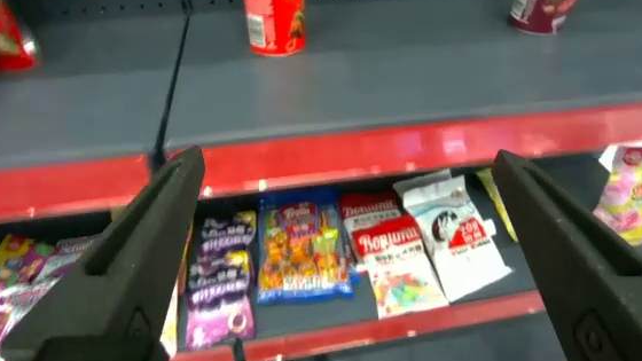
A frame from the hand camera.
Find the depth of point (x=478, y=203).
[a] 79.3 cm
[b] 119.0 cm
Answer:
a
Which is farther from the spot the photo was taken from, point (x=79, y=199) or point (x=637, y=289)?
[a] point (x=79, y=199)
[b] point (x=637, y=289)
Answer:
a
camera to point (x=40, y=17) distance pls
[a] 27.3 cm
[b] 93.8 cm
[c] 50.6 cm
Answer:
c
